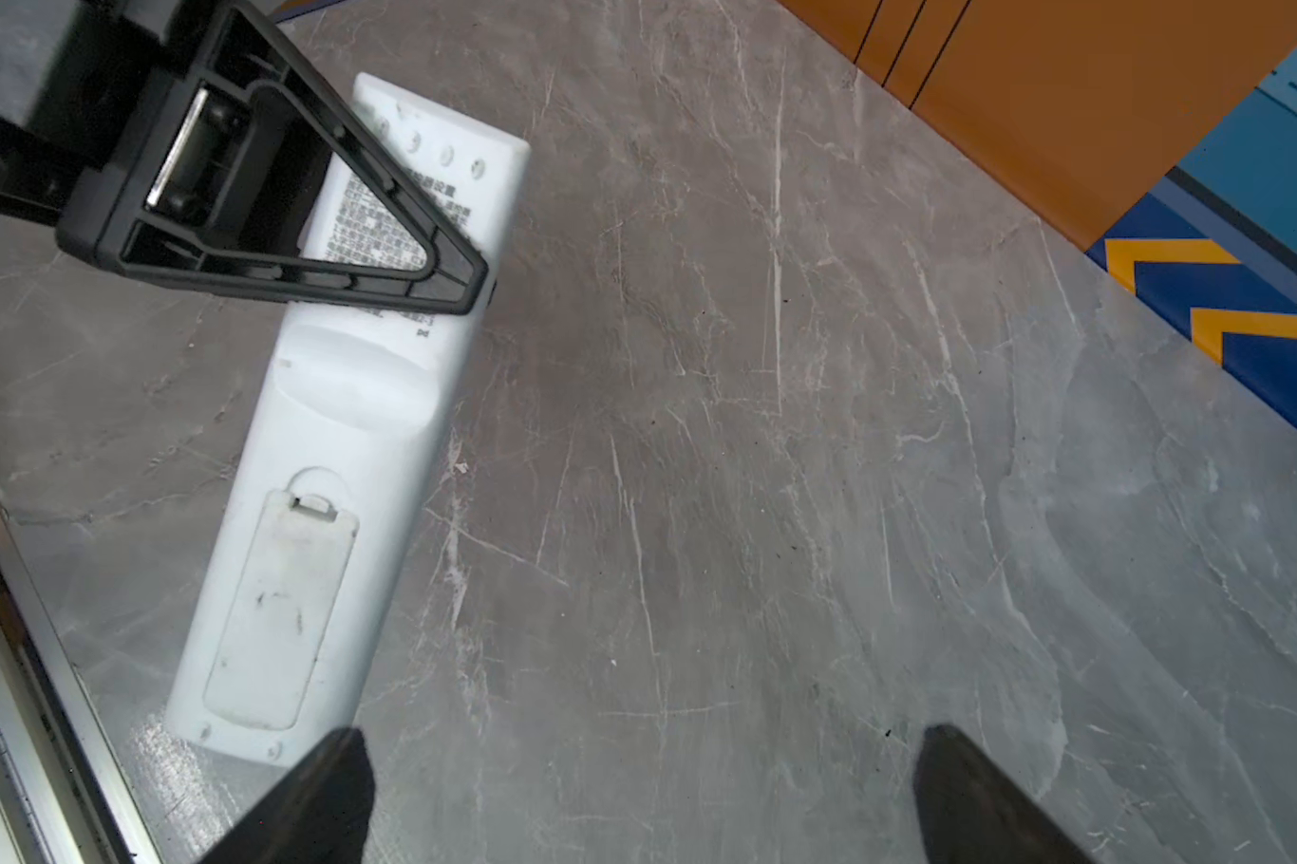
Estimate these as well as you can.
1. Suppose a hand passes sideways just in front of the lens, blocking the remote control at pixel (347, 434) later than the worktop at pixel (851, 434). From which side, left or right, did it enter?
right
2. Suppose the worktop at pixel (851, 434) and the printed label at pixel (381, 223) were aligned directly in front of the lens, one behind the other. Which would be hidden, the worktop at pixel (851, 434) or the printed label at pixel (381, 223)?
the worktop
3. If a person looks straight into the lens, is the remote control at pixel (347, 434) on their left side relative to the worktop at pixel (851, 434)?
no
